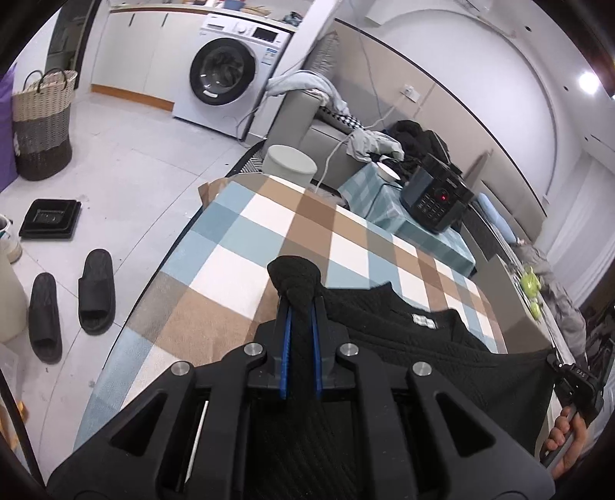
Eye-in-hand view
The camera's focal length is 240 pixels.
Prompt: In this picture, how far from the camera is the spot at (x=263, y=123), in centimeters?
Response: The camera is separated from the spot at (x=263, y=123) by 167 cm.

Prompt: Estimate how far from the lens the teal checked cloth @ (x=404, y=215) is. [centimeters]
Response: In this image, the depth of the teal checked cloth @ (x=404, y=215) is roughly 92 cm.

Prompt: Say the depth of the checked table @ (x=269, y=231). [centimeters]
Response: The camera sees the checked table @ (x=269, y=231) at a depth of 32 cm.

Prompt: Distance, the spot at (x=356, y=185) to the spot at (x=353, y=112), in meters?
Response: Taking depth into account, the spot at (x=356, y=185) and the spot at (x=353, y=112) are 1.15 m apart.

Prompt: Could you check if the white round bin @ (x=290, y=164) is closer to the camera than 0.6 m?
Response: no

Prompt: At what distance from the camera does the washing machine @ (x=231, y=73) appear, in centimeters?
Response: The estimated depth of the washing machine @ (x=231, y=73) from the camera is 142 cm.

